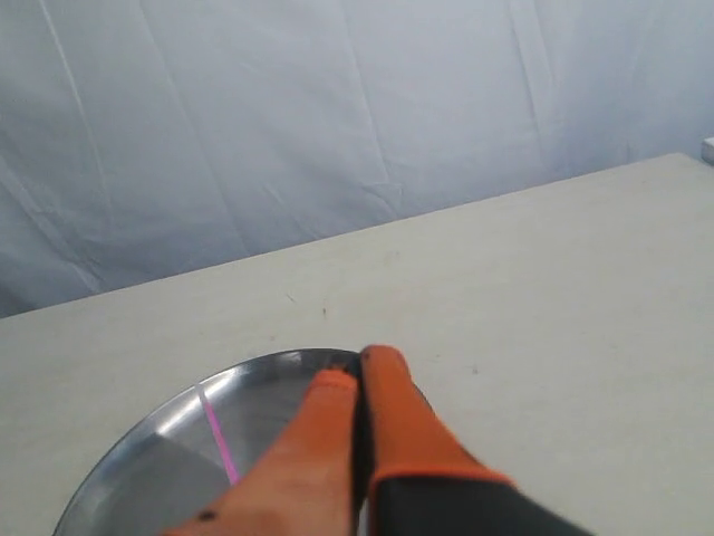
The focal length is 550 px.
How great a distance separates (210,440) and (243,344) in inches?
5.12

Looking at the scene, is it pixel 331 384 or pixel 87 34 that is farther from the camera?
pixel 87 34

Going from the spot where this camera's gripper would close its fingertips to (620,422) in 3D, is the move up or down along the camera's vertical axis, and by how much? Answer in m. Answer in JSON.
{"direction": "down", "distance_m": 0.079}

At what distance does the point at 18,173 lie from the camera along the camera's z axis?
0.83 meters

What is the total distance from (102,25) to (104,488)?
0.58 meters

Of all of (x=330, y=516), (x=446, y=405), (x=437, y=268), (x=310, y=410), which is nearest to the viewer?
(x=330, y=516)

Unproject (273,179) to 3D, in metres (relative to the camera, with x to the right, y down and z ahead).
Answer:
(-0.122, -0.098, 0.820)

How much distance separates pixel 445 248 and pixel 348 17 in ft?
1.07

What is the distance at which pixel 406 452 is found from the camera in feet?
0.26

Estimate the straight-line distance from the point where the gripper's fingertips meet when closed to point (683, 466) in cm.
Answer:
28.5

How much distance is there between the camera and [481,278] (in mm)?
546

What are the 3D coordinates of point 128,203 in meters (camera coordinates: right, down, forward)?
(-0.347, -0.063, 0.847)

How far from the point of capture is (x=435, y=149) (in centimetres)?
79.0

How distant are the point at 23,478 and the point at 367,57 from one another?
594 mm

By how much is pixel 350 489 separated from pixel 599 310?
436 millimetres

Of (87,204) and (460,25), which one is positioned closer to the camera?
(460,25)

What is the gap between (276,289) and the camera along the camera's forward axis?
0.64 metres

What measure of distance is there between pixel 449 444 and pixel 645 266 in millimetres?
479

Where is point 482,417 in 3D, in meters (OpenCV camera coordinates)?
(0.089, 0.121, 0.388)

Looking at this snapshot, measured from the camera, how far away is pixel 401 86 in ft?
2.45

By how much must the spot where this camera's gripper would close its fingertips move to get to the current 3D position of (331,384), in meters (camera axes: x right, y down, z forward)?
(-0.006, -0.009, -0.021)

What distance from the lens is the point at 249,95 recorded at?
2.491ft

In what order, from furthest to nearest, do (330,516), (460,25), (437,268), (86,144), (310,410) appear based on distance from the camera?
1. (86,144)
2. (460,25)
3. (437,268)
4. (310,410)
5. (330,516)

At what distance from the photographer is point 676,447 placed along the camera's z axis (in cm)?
32.8

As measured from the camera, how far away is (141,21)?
717 mm

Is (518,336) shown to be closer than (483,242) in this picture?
Yes

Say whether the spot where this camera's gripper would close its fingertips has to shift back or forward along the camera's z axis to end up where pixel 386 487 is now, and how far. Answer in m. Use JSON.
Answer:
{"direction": "back", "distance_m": 0.044}
